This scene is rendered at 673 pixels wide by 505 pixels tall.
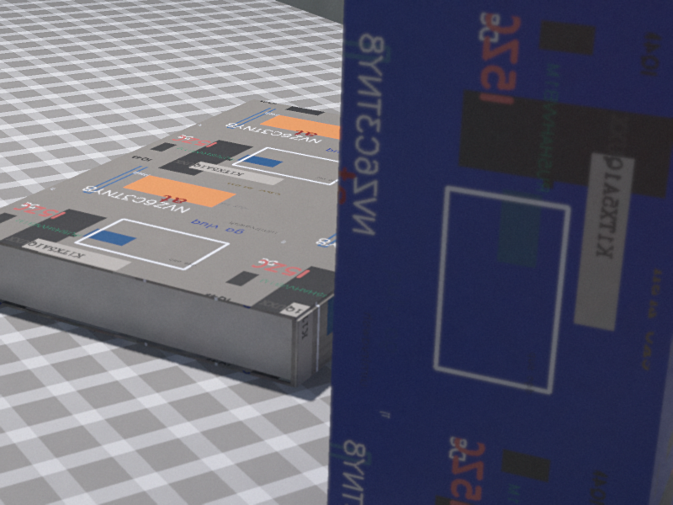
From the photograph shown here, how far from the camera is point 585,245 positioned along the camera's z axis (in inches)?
10.21

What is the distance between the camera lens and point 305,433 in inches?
15.11

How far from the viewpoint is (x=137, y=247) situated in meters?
0.448

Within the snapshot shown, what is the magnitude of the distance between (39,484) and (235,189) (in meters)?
0.176

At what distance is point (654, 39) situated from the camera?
0.241 metres

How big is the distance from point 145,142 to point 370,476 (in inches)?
14.21

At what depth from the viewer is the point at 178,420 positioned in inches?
15.31

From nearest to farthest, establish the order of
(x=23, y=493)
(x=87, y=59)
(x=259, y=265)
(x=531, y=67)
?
(x=531, y=67) → (x=23, y=493) → (x=259, y=265) → (x=87, y=59)

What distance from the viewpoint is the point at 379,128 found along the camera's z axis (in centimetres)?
26.8

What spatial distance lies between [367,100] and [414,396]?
6.4 cm

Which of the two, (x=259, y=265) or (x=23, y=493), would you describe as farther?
(x=259, y=265)

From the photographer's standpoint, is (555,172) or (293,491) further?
(293,491)

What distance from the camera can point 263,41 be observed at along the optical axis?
825 millimetres

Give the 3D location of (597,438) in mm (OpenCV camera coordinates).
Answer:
(52, 37, 272)

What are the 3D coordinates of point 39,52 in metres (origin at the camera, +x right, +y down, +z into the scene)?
(-0.171, -0.115, 0.782)

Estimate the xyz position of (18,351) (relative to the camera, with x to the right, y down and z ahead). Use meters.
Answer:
(-0.100, 0.031, 0.426)

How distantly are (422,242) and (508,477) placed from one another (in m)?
0.053

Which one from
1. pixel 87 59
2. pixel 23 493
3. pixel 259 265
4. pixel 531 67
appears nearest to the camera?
pixel 531 67

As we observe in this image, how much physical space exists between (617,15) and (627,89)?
14 millimetres

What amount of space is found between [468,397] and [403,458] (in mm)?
22

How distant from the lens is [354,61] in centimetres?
26.5

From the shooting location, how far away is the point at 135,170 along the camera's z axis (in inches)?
20.52

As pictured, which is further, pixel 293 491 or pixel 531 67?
pixel 293 491
